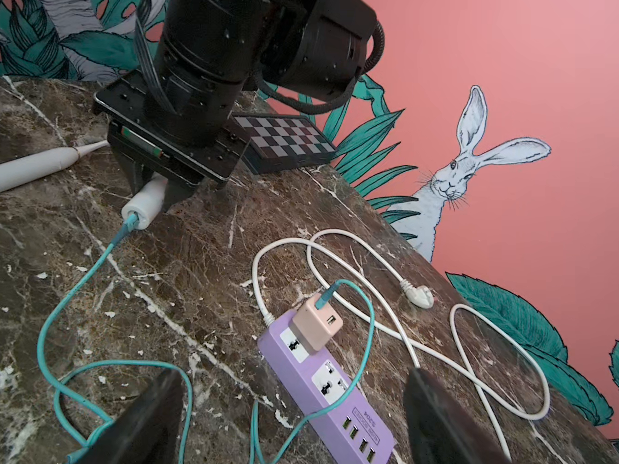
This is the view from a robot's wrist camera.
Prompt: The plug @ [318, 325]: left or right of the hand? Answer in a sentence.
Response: To reach the plug @ [318, 325], the hand has to go right.

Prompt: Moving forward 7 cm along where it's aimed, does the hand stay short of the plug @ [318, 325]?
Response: yes

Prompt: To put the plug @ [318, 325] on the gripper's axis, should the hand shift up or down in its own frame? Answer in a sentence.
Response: In the tool frame, the vertical direction toward the plug @ [318, 325] is down.

